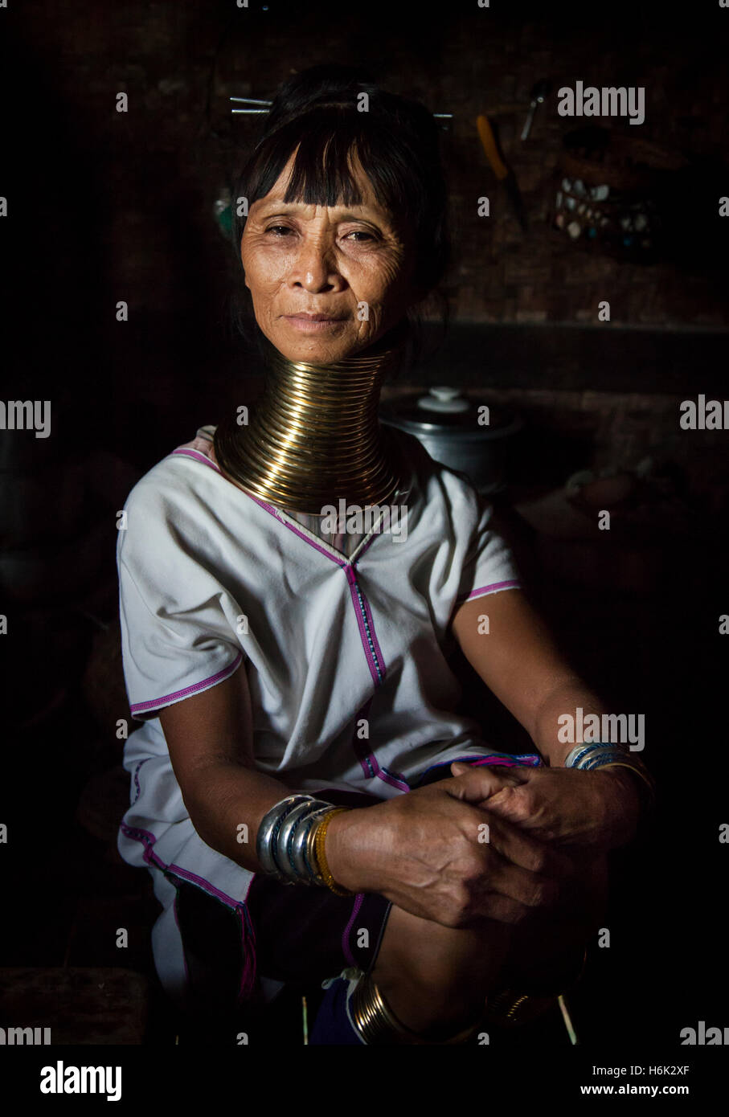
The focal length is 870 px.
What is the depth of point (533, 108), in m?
3.23
